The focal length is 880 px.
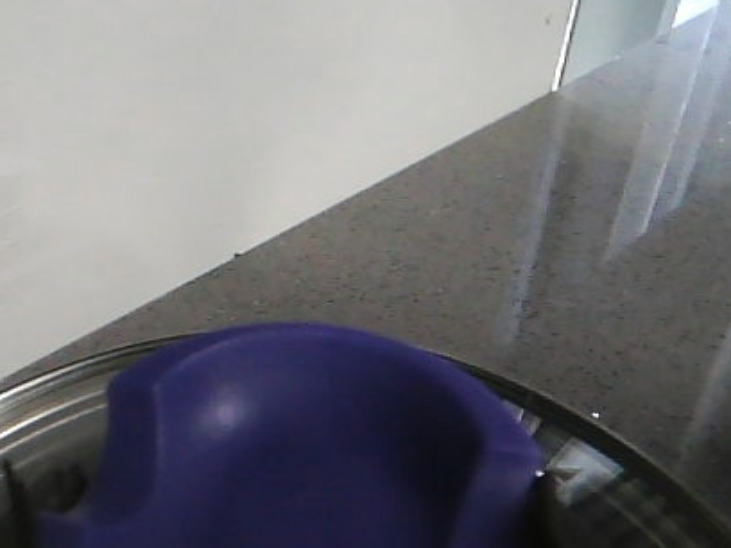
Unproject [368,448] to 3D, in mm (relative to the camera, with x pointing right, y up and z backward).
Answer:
(0, -23, -118)

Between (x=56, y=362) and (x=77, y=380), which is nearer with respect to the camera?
(x=77, y=380)

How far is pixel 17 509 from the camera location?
0.103 m

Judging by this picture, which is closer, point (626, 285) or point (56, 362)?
point (56, 362)

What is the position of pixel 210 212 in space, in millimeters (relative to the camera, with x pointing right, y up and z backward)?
(-81, 32, -456)

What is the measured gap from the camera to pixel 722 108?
0.714 meters

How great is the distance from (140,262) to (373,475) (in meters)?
0.335

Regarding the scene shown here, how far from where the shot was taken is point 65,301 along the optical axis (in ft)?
1.322

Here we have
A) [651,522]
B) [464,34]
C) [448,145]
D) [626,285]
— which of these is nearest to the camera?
[651,522]

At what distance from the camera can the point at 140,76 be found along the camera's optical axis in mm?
383

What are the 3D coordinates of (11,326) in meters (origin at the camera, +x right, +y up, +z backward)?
(-0.158, -0.024, -0.384)

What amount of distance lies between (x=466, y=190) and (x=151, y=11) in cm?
25.9

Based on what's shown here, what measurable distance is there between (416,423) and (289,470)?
18 mm

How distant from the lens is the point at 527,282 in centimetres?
49.6

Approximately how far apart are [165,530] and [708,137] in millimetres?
640

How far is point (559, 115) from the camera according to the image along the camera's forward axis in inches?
26.70

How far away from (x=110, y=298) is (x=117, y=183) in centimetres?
6.1

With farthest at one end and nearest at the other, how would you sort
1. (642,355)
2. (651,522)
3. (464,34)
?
(464,34)
(642,355)
(651,522)

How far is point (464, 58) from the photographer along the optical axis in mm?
586

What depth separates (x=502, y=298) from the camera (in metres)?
0.482

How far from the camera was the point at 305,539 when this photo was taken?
0.109 meters

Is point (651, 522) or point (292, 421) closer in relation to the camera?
point (292, 421)
